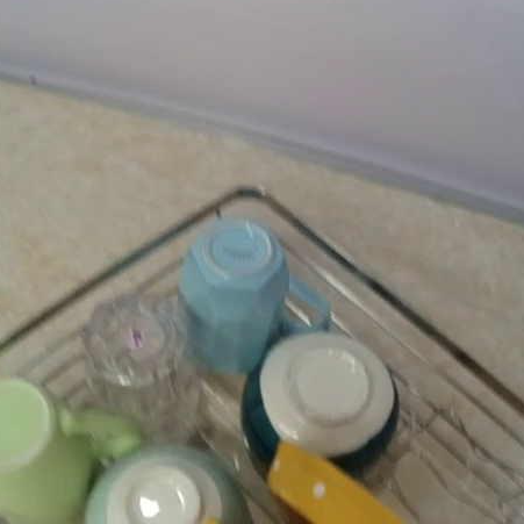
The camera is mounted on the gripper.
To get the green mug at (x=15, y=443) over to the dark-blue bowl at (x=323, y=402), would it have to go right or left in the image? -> Right
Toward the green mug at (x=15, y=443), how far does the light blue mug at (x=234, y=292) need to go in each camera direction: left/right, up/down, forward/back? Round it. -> Left 12cm, down 8cm and back 7cm
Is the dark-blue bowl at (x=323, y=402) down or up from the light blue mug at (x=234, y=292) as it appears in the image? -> Down
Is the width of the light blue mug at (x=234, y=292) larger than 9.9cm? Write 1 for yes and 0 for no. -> 0
